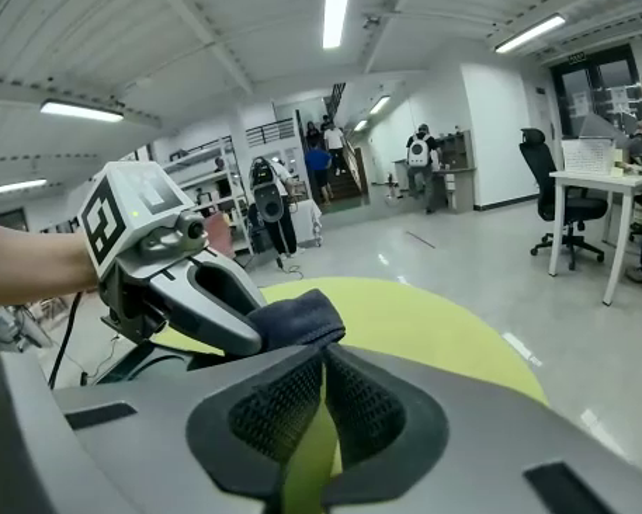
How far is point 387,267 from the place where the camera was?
2057 mm

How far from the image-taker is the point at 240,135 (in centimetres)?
331.6

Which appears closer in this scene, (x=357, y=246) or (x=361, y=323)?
(x=361, y=323)

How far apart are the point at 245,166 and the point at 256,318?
3919 millimetres

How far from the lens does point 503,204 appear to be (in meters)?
2.870

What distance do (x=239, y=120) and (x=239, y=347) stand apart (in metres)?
4.186

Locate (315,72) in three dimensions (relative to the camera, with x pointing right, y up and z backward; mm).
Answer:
(-116, 3261, -2995)

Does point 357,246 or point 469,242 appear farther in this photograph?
point 357,246

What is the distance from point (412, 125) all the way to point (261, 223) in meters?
3.926

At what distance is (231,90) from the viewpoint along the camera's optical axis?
2.993 m

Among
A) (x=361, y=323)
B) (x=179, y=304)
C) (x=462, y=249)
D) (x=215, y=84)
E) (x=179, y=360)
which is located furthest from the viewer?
(x=215, y=84)

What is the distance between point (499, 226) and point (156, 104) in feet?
17.772

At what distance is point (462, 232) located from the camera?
2.367 meters

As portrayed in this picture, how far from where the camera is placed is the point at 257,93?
10.133 feet

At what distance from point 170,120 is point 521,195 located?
658.8 centimetres

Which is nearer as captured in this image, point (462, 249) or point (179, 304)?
point (179, 304)

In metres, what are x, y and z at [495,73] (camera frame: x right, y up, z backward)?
(2.925, 3.024, -2.181)

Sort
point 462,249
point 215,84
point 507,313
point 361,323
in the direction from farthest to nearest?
point 215,84, point 462,249, point 507,313, point 361,323

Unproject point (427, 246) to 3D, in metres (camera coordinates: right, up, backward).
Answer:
(1.216, 0.110, -2.266)

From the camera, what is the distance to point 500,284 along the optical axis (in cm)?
131.2

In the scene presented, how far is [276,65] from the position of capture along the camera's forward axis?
2597 millimetres

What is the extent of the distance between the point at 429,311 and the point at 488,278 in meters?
1.611

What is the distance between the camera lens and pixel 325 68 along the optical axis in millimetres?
2957
